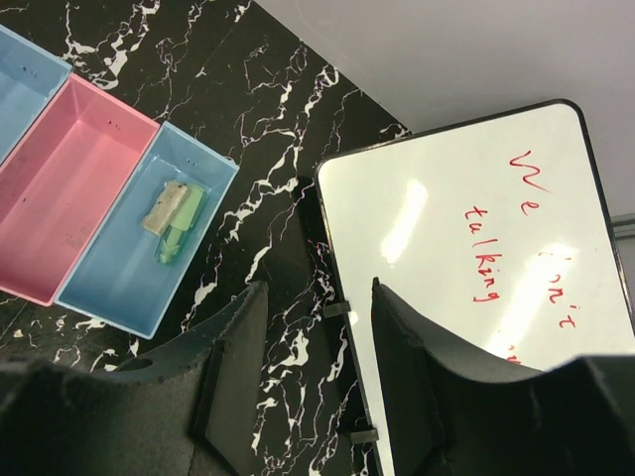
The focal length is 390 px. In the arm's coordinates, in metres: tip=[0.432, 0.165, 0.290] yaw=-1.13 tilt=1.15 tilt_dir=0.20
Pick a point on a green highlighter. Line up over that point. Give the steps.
Green highlighter: pixel (173, 240)
Where the gripper would land: (190, 316)
Error right in the picture ≈ -0.023 m
Error up in the picture ≈ 0.072 m
Picture right, in the arm's axes = (cos(yaw), sin(yaw)) = (cos(-1.13), sin(-1.13)) = (0.427, -0.904)
Picture up, in the arm's axes = (-sin(yaw), cos(yaw)) = (0.904, 0.427)
Move = error right · picture right + error up · picture up = -0.023 · (0.427, -0.904) + 0.072 · (0.904, 0.427) = (0.055, 0.052) m
Target = tip + move = (0.432, 0.165) + (0.055, 0.052) = (0.487, 0.217) m
Distance to move = √(0.055² + 0.052²) = 0.076 m
Lined up before moving (within 0.02 m)? 0.076 ≥ 0.02, so no
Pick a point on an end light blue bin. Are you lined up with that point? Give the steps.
End light blue bin: pixel (117, 285)
Where the gripper would land: (190, 316)
Error right in the picture ≈ -0.068 m
Error up in the picture ≈ 0.028 m
Picture right, in the arm's axes = (cos(yaw), sin(yaw)) = (cos(-1.13), sin(-1.13)) = (0.427, -0.904)
Picture up, in the arm's axes = (-sin(yaw), cos(yaw)) = (0.904, 0.427)
Move = error right · picture right + error up · picture up = -0.068 · (0.427, -0.904) + 0.028 · (0.904, 0.427) = (-0.004, 0.073) m
Target = tip + move = (0.432, 0.165) + (-0.004, 0.073) = (0.428, 0.238) m
Distance to move = √((-0.004)² + 0.073²) = 0.073 m
Lined up (within 0.02 m)? 0.073 ≥ 0.02, so no
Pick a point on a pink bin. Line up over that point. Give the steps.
Pink bin: pixel (66, 171)
Where the gripper would land: (190, 316)
Error right in the picture ≈ -0.119 m
Error up in the picture ≈ 0.129 m
Picture right, in the arm's axes = (cos(yaw), sin(yaw)) = (cos(-1.13), sin(-1.13)) = (0.427, -0.904)
Picture up, in the arm's axes = (-sin(yaw), cos(yaw)) = (0.904, 0.427)
Move = error right · picture right + error up · picture up = -0.119 · (0.427, -0.904) + 0.129 · (0.904, 0.427) = (0.066, 0.163) m
Target = tip + move = (0.432, 0.165) + (0.066, 0.163) = (0.498, 0.328) m
Distance to move = √(0.066² + 0.163²) = 0.176 m
Lined up before moving (within 0.02 m)? 0.176 ≥ 0.02, so no
